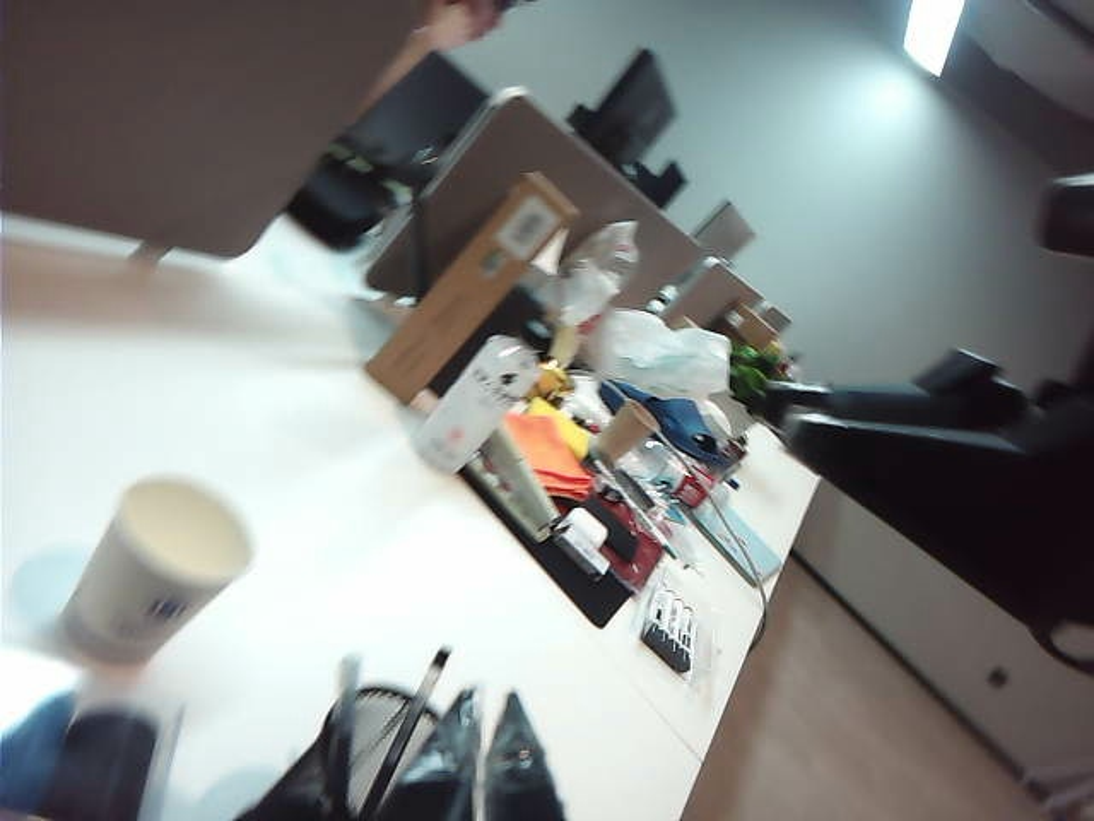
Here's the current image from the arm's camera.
Q: What does the paper cup at pixel (173, 548) measure across? A rough figure will do. Tell me briefly.
A: Something like 0.06 m.
Q: Checking: how far is the paper cup at pixel (173, 548) from my camera right now? A rough figure will do. Tell me briefly.
A: It's 0.40 m away.
